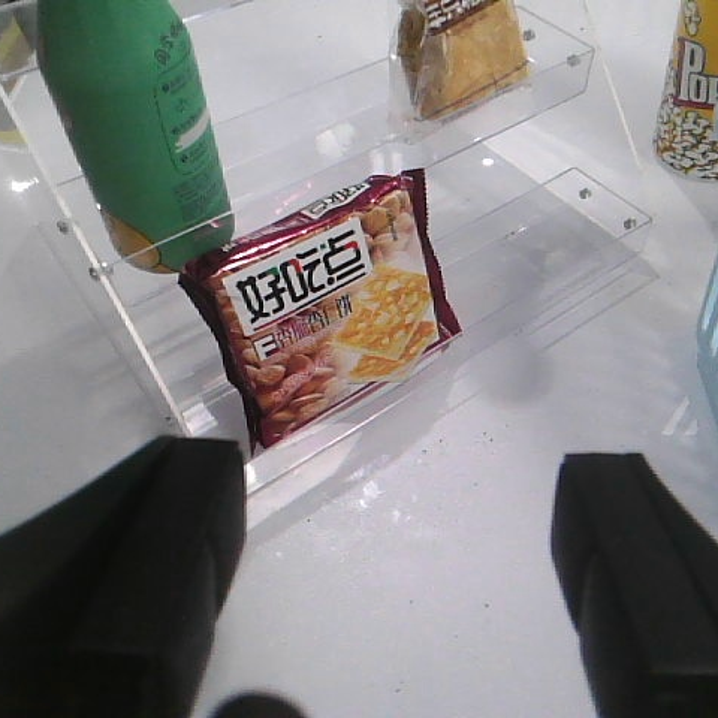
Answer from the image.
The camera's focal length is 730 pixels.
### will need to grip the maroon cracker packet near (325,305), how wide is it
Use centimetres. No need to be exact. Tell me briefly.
The breadth of the maroon cracker packet near (325,305) is about 14 centimetres.

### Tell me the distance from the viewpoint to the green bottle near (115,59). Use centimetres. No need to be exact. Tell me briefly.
From the lens, the green bottle near (115,59) is about 31 centimetres away.

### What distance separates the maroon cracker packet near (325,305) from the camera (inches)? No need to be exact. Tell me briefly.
Measured from the camera, the maroon cracker packet near (325,305) is 16 inches away.

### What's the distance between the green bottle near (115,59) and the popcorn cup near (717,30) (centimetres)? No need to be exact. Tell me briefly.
The green bottle near (115,59) and the popcorn cup near (717,30) are 40 centimetres apart.

